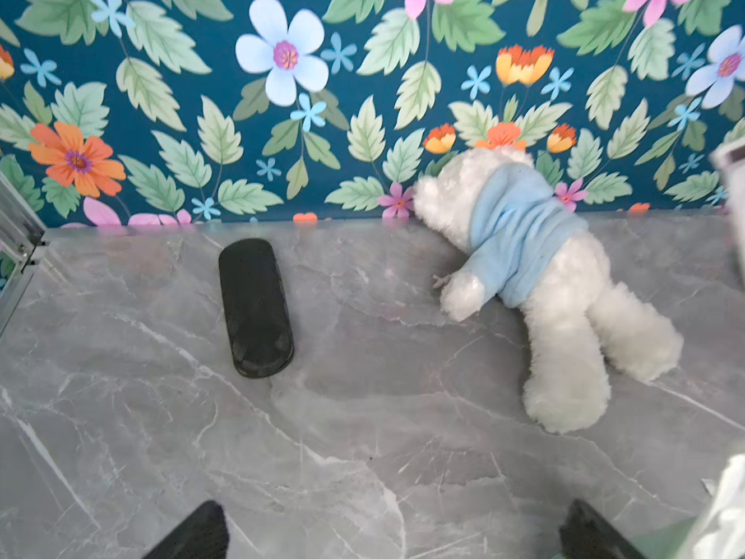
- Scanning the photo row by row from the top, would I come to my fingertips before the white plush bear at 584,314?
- No.
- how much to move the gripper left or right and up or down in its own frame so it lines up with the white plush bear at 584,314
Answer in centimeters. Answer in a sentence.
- In the gripper's own frame, pointing the fingers straight at the white plush bear at 584,314 calls for a shift of 17.6 centimeters right and 8.1 centimeters down.
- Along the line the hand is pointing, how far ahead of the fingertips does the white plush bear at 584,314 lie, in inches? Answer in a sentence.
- Moving straight along its axis, the tool tip reaches the level of the white plush bear at 584,314 after 10.0 inches.
